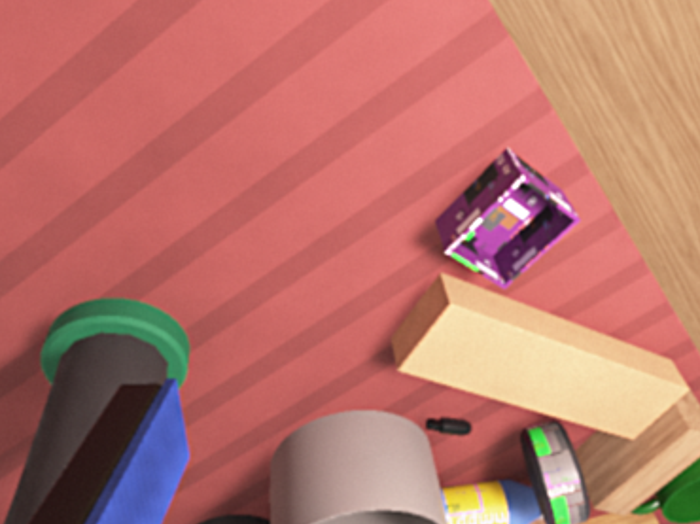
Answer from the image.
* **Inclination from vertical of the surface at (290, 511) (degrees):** 0 deg
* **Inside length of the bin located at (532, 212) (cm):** 6.1 cm
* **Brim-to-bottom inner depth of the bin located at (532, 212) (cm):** 3.1 cm
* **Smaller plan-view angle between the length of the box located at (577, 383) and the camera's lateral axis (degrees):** 28 deg
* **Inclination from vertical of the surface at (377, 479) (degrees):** 0 deg
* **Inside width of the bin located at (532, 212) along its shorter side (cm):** 4.9 cm
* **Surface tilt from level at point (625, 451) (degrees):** 90 deg
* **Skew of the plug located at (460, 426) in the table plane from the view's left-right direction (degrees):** 19 deg
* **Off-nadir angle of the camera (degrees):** 39 deg
